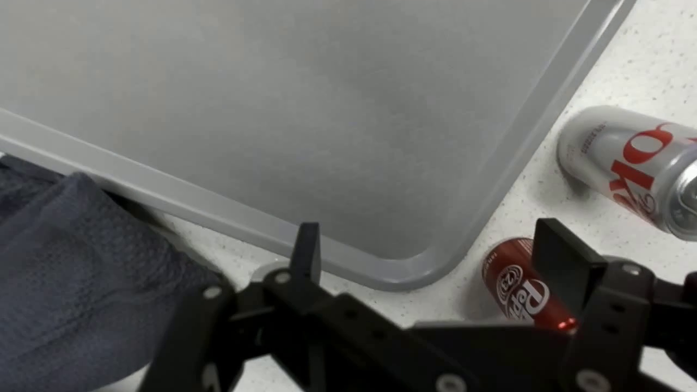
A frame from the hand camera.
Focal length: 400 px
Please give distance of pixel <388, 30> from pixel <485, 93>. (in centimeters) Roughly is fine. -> 8 cm
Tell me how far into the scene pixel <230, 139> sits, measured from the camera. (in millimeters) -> 276 mm
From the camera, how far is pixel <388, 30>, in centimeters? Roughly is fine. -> 26 cm
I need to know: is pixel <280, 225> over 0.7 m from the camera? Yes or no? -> no
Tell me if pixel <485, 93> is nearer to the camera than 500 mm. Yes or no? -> yes
